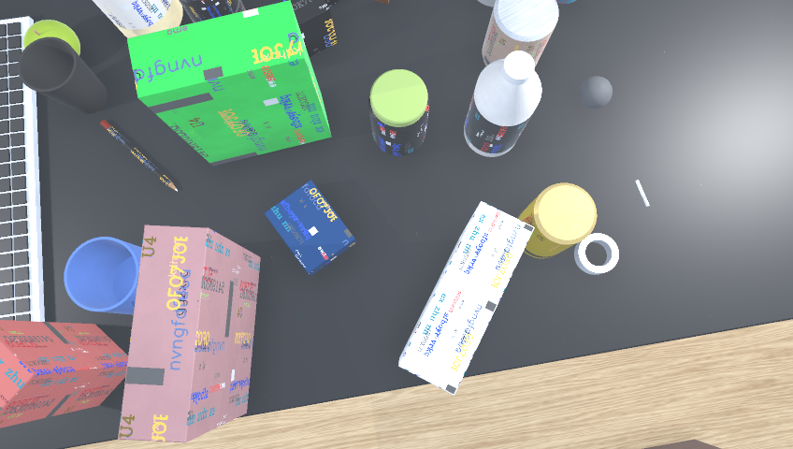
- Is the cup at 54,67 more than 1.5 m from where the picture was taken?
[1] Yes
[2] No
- 2
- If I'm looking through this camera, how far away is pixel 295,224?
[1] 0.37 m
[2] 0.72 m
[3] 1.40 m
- 2
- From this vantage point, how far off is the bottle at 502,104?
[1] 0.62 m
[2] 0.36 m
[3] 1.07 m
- 1
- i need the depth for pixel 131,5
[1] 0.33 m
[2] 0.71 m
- 2
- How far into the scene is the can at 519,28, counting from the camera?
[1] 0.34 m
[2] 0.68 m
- 2
